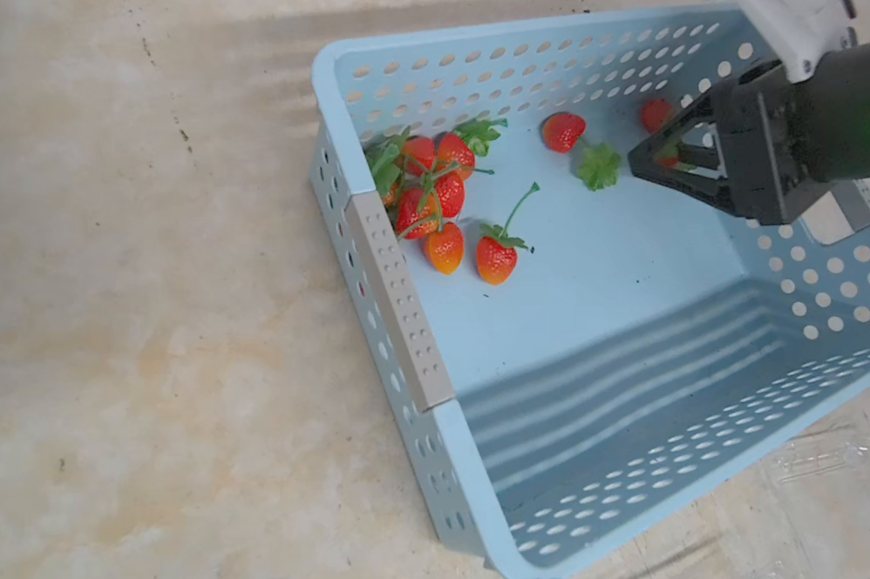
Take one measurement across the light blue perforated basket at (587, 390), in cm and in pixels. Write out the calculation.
Real span ≈ 20.6 cm
Edge pixels: (446, 30), (725, 479)
Span in the image = √((725 - 446)² + (479 - 30)²) = 529 px
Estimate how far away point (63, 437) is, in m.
0.231
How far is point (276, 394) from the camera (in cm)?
26.3
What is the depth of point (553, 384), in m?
0.307
